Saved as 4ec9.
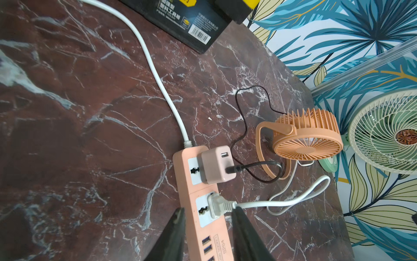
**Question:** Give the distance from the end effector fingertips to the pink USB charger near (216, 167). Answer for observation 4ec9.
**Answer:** About 3.4 inches.

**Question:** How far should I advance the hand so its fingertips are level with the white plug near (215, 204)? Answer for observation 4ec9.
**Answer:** About 2.8 inches.

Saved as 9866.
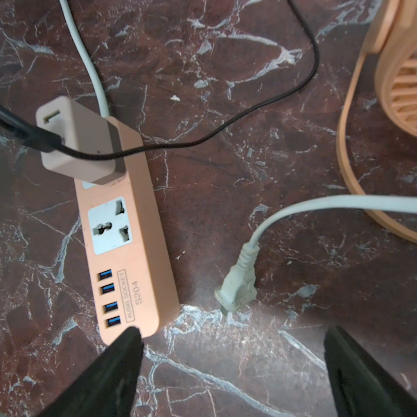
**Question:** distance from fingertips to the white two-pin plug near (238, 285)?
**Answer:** About 2.1 inches.

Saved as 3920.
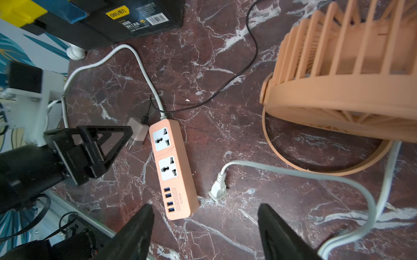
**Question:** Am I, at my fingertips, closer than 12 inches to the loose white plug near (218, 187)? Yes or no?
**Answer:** Yes.

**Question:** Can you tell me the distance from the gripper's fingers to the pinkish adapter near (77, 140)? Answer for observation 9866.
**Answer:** About 5.2 inches.

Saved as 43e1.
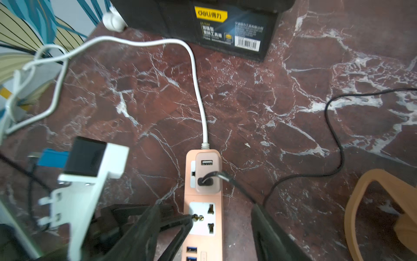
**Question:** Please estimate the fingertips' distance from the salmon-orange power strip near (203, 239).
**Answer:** About 4.3 inches.

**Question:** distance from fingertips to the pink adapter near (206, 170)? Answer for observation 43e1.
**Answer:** About 2.4 inches.

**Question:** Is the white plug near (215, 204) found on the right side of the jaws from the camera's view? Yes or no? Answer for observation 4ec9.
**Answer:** Yes.

